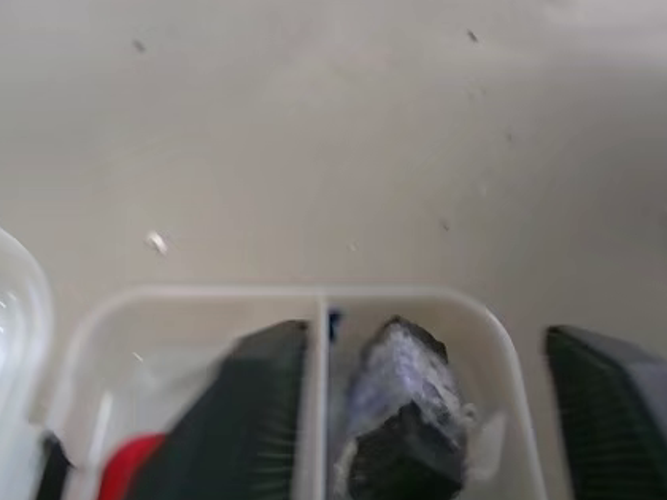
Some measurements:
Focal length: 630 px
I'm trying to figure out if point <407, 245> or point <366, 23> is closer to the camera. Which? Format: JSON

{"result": "point <407, 245>"}

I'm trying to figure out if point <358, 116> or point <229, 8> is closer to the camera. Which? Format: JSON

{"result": "point <358, 116>"}

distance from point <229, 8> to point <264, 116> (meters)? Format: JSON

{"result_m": 0.057}

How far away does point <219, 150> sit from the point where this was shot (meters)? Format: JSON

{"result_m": 0.175}

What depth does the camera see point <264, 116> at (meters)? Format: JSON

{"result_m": 0.184}

